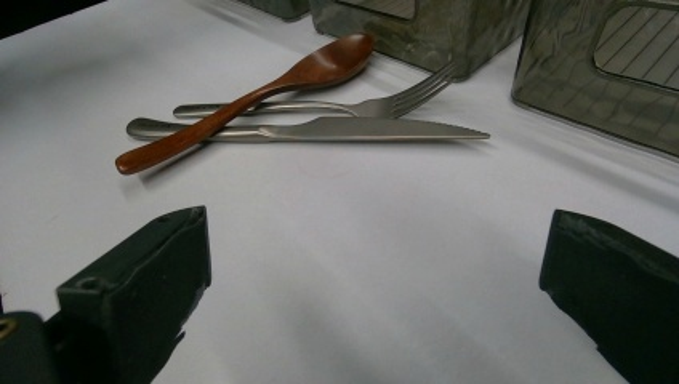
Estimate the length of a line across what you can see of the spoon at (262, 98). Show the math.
Physical size ≈ 17.3 cm
Edge pixels: (120, 170), (372, 44)
Size in pixels = √((372 - 120)² + (170 - 44)²) = 282 px
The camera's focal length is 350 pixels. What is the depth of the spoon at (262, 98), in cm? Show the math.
Distance from the camera = focal length × physical size / size in pixels = 350 × 17.3 / 282 = 21.5 cm
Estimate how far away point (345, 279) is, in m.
0.143
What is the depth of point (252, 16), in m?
0.342
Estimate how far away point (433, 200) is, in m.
0.161
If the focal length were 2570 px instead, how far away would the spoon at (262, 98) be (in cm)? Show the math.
Distance from the camera = focal length × physical size / size in pixels = 2570 × 17.3 / 282 = 157.7 cm
